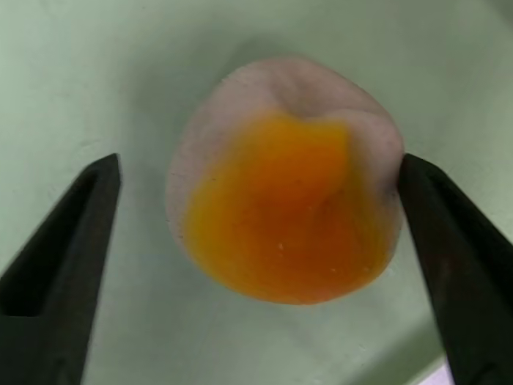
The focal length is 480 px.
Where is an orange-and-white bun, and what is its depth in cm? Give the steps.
Pixel: (285, 208)
Endpoints: (246, 294), (337, 74)
Span in the image = sqrt((337 - 246)^2 + (294 - 74)^2) = 238 px
True span: about 5.6 cm
Depth = focal length * true span / span in the image = 480 * 5.6 / 238 = 11.3 cm
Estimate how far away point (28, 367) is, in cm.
6.6
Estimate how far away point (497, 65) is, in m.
0.131
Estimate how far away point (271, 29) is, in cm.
13.6
